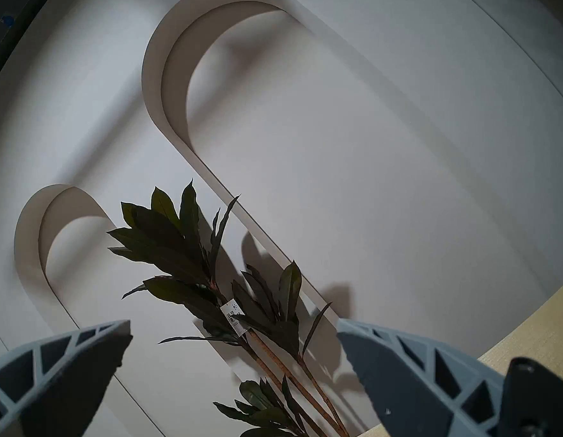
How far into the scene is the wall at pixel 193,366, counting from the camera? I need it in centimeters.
157 cm
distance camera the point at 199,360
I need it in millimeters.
1557 mm
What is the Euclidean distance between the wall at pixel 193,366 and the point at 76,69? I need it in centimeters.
168 cm
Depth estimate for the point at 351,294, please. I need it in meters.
1.44 m
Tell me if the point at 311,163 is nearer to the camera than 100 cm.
no
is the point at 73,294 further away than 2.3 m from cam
no
